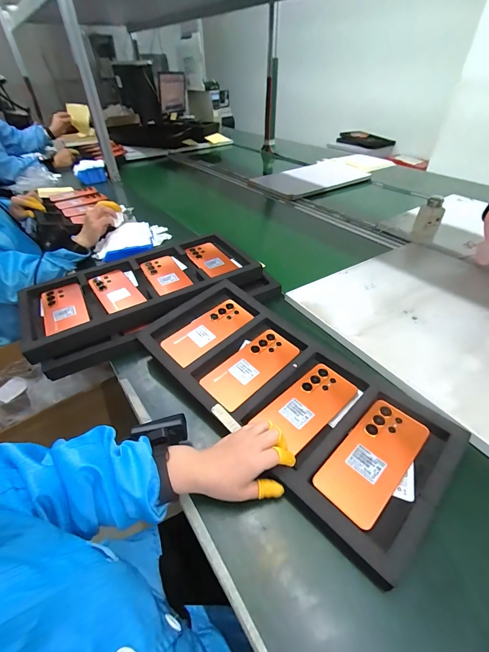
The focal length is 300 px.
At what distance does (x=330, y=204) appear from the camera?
127.6 cm

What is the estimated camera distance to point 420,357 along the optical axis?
20.22 inches

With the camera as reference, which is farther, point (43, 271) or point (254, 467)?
point (43, 271)

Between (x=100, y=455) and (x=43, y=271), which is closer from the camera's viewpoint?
(x=100, y=455)

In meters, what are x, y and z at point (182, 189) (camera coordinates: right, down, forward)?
(-0.376, -0.819, 1.804)

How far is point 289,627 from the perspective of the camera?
28.5cm

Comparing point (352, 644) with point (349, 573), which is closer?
point (352, 644)

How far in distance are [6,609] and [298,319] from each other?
0.53 m

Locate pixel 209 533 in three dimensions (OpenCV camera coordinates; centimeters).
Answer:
(-4.2, 24.4, 34.8)

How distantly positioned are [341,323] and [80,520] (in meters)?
0.49

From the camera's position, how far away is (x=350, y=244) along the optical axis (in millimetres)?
1031

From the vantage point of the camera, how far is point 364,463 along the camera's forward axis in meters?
0.38

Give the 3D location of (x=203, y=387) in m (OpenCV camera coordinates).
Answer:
(-0.065, 0.098, 0.470)

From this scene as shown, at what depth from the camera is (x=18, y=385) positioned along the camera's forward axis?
875 mm

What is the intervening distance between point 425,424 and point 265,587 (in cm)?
28.6

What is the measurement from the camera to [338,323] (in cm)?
57.4

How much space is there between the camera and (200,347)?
52.7 centimetres

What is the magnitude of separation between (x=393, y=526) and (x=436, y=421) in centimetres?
15.7

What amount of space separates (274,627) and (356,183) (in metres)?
1.48

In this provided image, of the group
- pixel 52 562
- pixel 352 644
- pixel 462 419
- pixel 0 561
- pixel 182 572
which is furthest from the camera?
pixel 182 572

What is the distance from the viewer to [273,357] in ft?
1.68

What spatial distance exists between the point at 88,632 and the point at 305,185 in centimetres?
156.9

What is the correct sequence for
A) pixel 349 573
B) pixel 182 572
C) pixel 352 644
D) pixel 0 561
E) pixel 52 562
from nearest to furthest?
1. pixel 0 561
2. pixel 52 562
3. pixel 352 644
4. pixel 349 573
5. pixel 182 572
